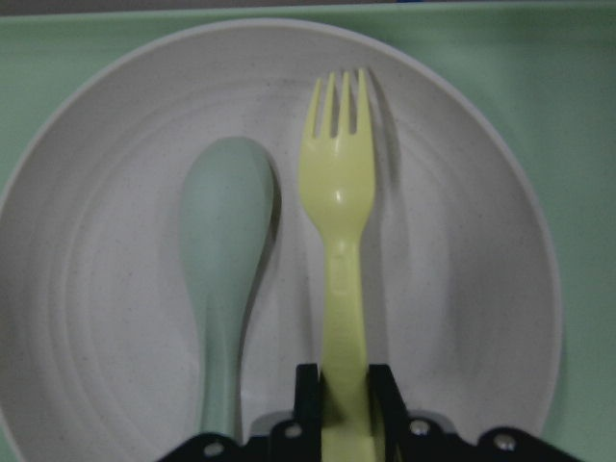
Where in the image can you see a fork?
column 337, row 192
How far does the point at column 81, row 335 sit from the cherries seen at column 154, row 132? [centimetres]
I can't see the cherries here.
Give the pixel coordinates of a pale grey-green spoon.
column 229, row 250
